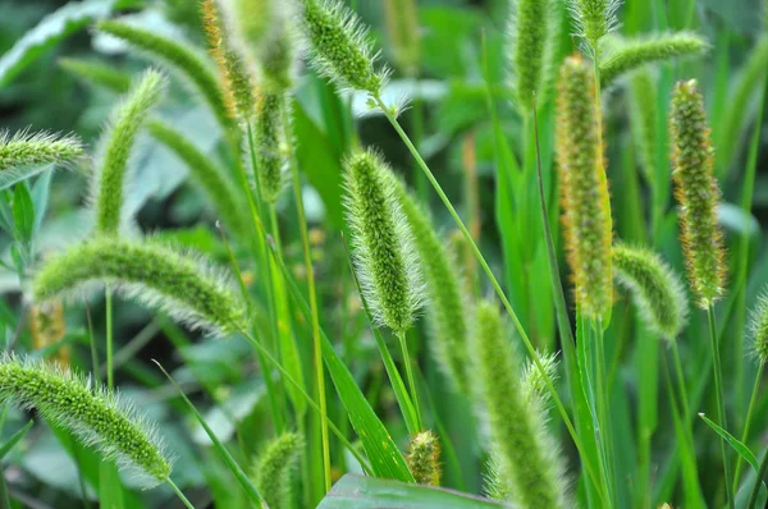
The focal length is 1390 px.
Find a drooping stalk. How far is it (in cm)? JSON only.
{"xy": [496, 283], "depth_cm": 37.5}
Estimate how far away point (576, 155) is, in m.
0.336
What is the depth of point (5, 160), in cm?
38.7
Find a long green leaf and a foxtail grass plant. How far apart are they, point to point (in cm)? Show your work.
Long green leaf: pixel (357, 403), depth ≈ 39.7 cm
Foxtail grass plant: pixel (383, 251), depth ≈ 37.6 cm
Offset in the image plane ≈ 4.4 cm
Depth offset = 39.7 - 37.6 = 2.1 cm
Straight-line distance = √(offset in the image plane² + depth offset²) = √(4.4² + 2.1²) = 4.9 cm
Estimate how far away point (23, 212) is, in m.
0.451
